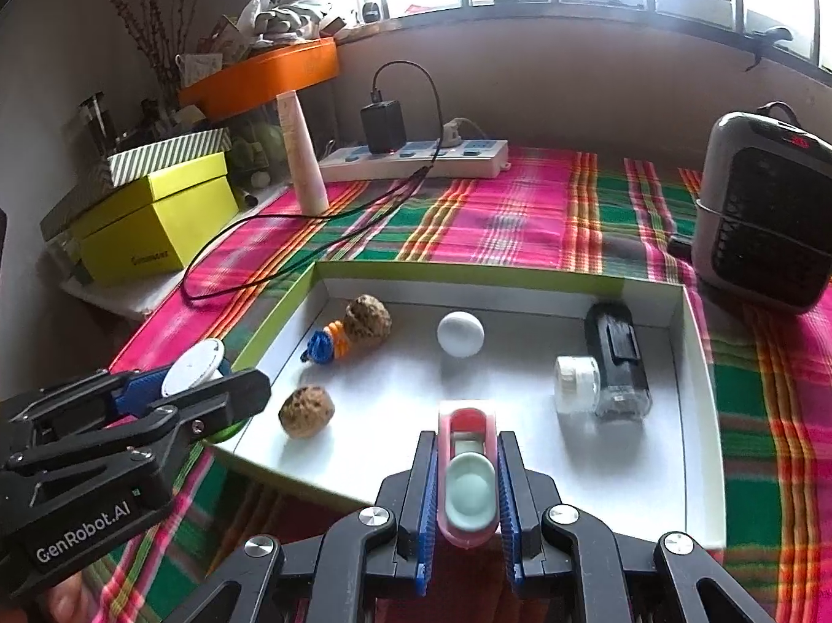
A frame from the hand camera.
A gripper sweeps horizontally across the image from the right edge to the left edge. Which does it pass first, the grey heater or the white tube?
the grey heater
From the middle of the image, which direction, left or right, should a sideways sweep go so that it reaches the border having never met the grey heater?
left
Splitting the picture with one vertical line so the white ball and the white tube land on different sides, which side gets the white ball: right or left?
right
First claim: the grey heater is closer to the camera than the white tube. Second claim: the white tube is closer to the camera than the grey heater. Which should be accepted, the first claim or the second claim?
the first claim
